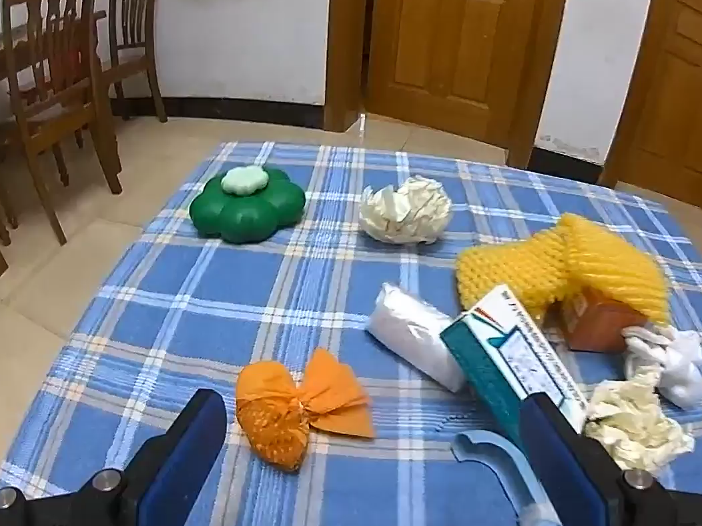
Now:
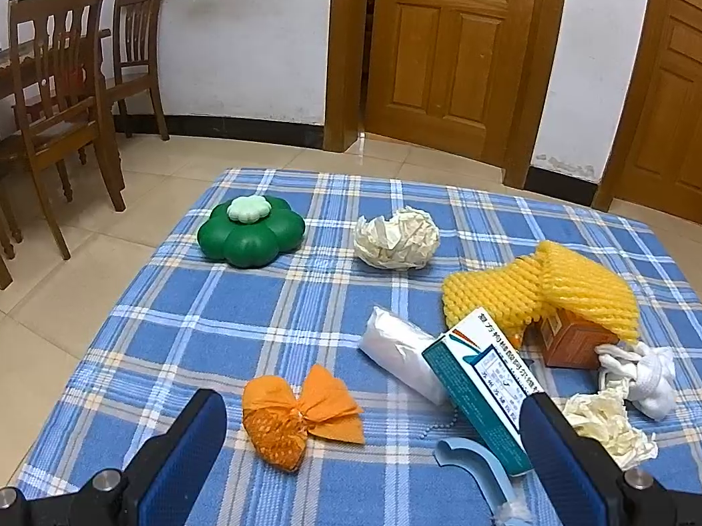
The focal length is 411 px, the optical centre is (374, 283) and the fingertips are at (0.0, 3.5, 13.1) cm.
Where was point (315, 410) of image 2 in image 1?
[318, 399]
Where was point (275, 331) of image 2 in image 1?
[273, 311]
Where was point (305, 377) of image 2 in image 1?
[307, 362]
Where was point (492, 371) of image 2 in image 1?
[518, 354]
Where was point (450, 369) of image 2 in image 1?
[473, 352]
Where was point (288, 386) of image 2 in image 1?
[288, 373]
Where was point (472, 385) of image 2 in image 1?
[497, 371]
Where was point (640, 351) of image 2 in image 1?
[669, 334]
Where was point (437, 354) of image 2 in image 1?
[458, 335]
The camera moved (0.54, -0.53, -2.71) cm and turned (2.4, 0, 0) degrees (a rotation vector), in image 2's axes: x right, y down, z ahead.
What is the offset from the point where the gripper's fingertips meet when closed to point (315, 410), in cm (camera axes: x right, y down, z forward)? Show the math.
Match in image 1: (318, 399)
Lens distortion: small
With the camera's turn undone = (318, 399) rotated by (-2.4, 0, 0) degrees = (317, 418)
Parallax in y = 418 - 410 = 8 px, too small to triangulate
Estimated depth ~ 22.1 cm
Right of the camera ~ -3.3 cm
Down from the camera ~ 7.1 cm
Offset = (right, down, depth) - fingertips = (-3.3, 7.1, 22.1) - (0.0, 3.5, 13.1) = (-3.3, 3.6, 9.0) cm
Between the fingers? no
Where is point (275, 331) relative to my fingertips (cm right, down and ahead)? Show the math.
Match in image 1: (273, 311)
Lens distortion: small
With the camera's turn undone = (273, 311) rotated by (-2.4, 0, 0) degrees = (273, 328)
Parallax in y = 328 - 331 = -3 px, too small to triangulate
Estimated depth ~ 28.4 cm
Right of the camera ~ -7.1 cm
Down from the camera ~ 3.4 cm
Offset = (right, down, depth) - fingertips = (-7.1, 3.4, 28.4) - (0.0, 3.5, 13.1) = (-7.1, -0.1, 15.3) cm
Between the fingers? no
